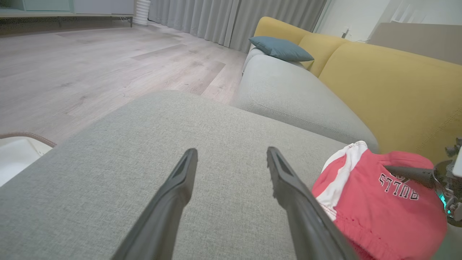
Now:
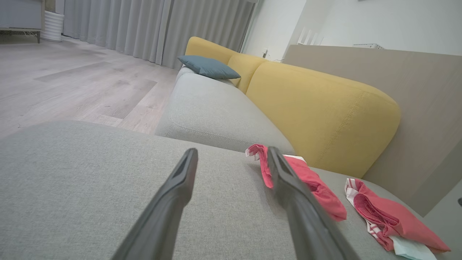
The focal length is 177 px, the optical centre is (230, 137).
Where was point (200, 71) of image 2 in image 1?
[272, 53]
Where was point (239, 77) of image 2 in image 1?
[312, 59]
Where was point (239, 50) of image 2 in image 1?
[312, 30]
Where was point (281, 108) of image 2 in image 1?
[364, 96]
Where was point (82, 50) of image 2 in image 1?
[164, 33]
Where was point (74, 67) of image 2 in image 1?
[159, 48]
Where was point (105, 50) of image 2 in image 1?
[181, 33]
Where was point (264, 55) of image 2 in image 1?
[344, 35]
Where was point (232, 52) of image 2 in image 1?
[305, 32]
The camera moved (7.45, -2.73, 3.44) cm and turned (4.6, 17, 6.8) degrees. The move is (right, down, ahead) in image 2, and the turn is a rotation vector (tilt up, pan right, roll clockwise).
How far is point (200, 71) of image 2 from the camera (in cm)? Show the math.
In image 1: (272, 53)
Lens distortion: small
With the camera's turn undone = (272, 53) rotated by (-4.6, -17, -6.8) degrees = (209, 70)
Shift in x = 209 − 200 = 9 px, too small to triangulate
Estimated depth ≈ 154.9 cm
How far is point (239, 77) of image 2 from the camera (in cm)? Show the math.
In image 1: (312, 59)
Lens distortion: small
With the camera's turn undone = (312, 59) rotated by (-4.6, -17, -6.8) degrees = (245, 75)
Shift in x = 245 − 239 = 6 px, too small to triangulate
Estimated depth ≈ 180.7 cm
